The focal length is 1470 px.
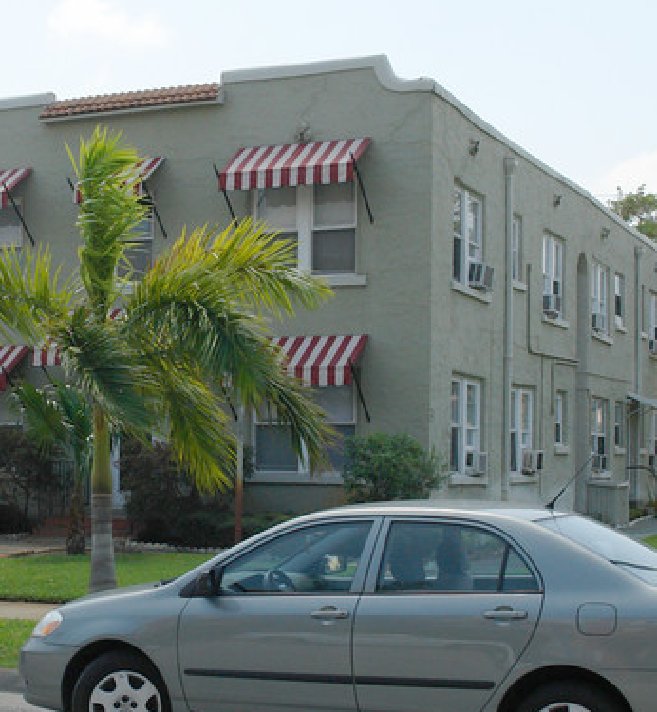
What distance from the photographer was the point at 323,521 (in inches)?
326

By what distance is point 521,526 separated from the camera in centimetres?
788

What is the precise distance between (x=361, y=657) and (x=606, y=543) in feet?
4.90

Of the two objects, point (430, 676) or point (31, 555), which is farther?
point (31, 555)

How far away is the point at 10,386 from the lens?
912 inches

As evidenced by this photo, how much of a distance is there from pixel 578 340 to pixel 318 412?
1750 centimetres

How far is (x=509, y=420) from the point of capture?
2485cm

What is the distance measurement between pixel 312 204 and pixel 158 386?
1025 centimetres

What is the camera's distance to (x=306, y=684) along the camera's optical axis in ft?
26.3

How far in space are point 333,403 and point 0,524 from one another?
5.57m

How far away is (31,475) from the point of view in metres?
22.4

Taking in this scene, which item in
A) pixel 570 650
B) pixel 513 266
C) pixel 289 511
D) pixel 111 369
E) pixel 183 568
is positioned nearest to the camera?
pixel 570 650

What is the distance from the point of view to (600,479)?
30.1 m

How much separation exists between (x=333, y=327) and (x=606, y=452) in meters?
11.6

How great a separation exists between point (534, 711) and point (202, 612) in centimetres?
194

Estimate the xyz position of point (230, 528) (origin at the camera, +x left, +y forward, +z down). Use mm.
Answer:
(1359, 20406, 2395)

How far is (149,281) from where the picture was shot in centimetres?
1204

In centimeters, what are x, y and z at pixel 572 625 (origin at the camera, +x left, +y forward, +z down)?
(-122, 747, 135)

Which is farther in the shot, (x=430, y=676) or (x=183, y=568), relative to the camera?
(x=183, y=568)

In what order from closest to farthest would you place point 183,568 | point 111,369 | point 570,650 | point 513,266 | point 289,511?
1. point 570,650
2. point 111,369
3. point 183,568
4. point 289,511
5. point 513,266

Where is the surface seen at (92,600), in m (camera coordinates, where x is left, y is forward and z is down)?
(1.41, 8.78, 1.46)

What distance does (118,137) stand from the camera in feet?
41.9

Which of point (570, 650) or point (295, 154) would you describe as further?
point (295, 154)
